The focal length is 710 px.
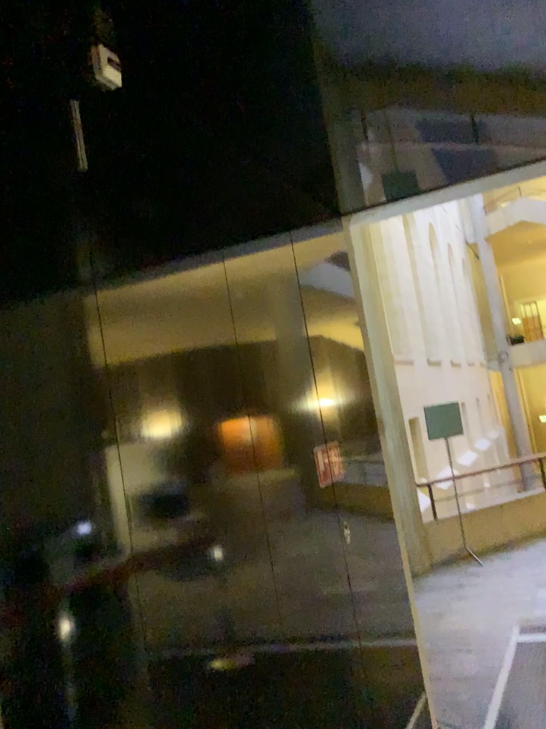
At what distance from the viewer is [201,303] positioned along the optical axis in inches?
83.5

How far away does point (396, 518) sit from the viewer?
12.9 feet

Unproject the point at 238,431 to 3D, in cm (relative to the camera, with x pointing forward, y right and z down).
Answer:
(213, -10, 20)

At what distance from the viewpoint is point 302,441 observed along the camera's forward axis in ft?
9.35

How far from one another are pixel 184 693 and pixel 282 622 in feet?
1.97

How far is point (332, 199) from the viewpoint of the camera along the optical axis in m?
3.88

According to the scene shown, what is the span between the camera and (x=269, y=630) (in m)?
2.16

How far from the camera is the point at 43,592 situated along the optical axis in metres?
1.30

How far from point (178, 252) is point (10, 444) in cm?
91

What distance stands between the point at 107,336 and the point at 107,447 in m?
0.26

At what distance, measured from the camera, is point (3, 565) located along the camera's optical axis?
122 cm

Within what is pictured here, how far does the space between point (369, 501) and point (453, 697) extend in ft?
6.22

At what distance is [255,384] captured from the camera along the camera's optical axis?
2423 mm

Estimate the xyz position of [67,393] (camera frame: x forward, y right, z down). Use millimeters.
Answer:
(1474, -424, 61)

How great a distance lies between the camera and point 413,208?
378 cm

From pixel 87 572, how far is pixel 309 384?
1.71 meters

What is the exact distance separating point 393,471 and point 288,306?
4.69 feet

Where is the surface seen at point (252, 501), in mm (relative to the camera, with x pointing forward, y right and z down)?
(2146, -62, 410)
